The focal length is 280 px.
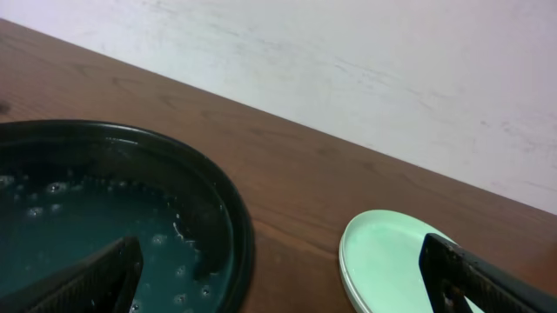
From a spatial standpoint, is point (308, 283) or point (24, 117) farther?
point (24, 117)

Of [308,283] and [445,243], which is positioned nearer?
[445,243]

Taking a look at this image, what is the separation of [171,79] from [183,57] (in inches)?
2.50

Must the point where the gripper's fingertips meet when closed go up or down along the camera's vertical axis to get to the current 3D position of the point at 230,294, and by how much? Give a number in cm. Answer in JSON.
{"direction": "down", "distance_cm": 9.0}

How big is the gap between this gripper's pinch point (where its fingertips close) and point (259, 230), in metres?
0.251

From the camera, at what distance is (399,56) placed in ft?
1.668

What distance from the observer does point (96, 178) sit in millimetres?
328

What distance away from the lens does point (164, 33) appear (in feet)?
1.913

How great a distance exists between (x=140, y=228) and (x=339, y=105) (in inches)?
16.80

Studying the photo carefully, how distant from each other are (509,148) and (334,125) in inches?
13.42

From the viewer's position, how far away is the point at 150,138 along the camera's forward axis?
0.399 meters

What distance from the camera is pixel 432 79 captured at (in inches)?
20.30

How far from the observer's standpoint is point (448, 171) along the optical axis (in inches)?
23.58

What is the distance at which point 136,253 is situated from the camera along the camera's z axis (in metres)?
0.093

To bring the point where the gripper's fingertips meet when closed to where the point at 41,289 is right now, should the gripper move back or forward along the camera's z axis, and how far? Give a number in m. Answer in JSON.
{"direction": "back", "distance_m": 0.034}

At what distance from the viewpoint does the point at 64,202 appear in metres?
0.291

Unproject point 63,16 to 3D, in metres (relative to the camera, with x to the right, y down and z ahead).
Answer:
(-0.479, -0.314, 0.629)

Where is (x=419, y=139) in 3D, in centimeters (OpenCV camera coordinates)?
(29.5, -3.2, 57.5)

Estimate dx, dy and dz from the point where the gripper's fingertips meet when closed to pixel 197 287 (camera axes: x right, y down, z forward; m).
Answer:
(-0.071, 0.085, 0.159)

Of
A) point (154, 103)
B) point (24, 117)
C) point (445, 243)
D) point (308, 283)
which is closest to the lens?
point (445, 243)

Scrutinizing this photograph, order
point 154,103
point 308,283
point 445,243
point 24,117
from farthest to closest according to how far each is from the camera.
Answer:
point 154,103 > point 24,117 > point 308,283 > point 445,243

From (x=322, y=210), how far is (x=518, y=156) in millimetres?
445

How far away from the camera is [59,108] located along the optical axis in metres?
0.434

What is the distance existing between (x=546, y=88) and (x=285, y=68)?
45.8cm

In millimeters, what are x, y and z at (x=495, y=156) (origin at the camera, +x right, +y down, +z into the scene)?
(442, 3, 562)

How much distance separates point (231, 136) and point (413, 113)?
35.7cm

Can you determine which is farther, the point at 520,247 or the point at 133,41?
the point at 133,41
